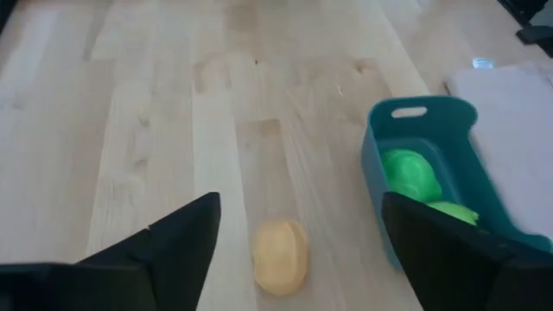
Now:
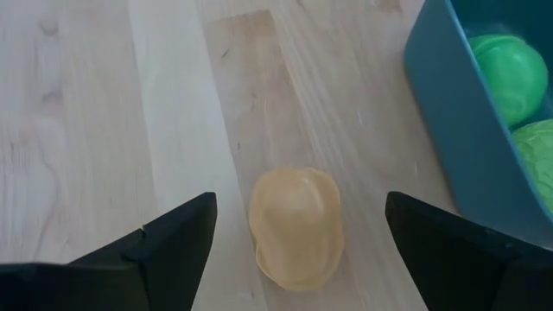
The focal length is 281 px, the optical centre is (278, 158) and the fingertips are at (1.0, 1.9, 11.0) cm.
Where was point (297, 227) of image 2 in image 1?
[279, 253]
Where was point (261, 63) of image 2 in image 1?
[269, 152]
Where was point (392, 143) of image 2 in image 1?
[348, 208]
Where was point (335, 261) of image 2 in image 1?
[300, 277]
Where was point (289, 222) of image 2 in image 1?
[274, 250]
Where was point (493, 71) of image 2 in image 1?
[398, 172]
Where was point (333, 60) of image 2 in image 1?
[315, 152]
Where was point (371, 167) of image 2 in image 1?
[333, 222]
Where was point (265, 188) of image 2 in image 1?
[263, 230]
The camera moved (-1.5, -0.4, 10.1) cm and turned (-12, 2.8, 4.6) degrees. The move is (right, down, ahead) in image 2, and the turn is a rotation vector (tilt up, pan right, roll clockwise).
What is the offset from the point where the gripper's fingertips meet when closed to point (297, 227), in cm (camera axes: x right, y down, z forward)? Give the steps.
Same point in image 1: (279, 253)
Lens distortion: small
Without the rotation = (279, 253) rotated by (12, -2.8, -4.6) degrees = (270, 191)
Parallax in y = 191 - 227 = -36 px
Pixels from centre = 191 - 158 = 33 px
Depth = (focal length * move down - pixels from centre * move ahead) / parallax = (281 * (-0.4) - 33 * 10.1) / (-36) = (-112.4 - 333.3) / (-36) = -445.7 / (-36) = 12.4 cm
Right of the camera = (x - centre x) * depth / focal length = (297 - 278) * 12.4 / 281 = 0.8 cm
Down from the camera = (y - centre y) * depth / focal length = (227 - 158) * 12.4 / 281 = 3.0 cm
Offset = (right, down, depth) - fingertips = (0.8, 3.0, 12.4) - (1.0, 1.9, 11.0) = (-0.2, 1.1, 1.4) cm
Is that point where the fingertips would close? maybe
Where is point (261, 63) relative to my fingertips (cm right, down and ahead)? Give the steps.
Same point in image 1: (269, 152)
Lens distortion: small
Without the rotation = (269, 152) rotated by (12, -2.8, -4.6) degrees = (252, 93)
Parallax in y = 93 - 63 = 30 px
Pixels from centre = 93 - 158 = -65 px
Depth = (focal length * move down - pixels from centre * move ahead) / parallax = (281 * (-0.4) - (-65) * 10.1) / 30 = (-112.4 - (-656.5)) / 30 = 544.1 / 30 = 18.1 cm
Right of the camera = (x - centre x) * depth / focal length = (261 - 278) * 18.1 / 281 = -1.1 cm
Down from the camera = (y - centre y) * depth / focal length = (63 - 158) * 18.1 / 281 = -6.1 cm
Offset = (right, down, depth) - fingertips = (-1.1, -6.1, 18.1) - (1.0, 1.9, 11.0) = (-2.1, -8.0, 7.1) cm
Is that point where the fingertips would close? no
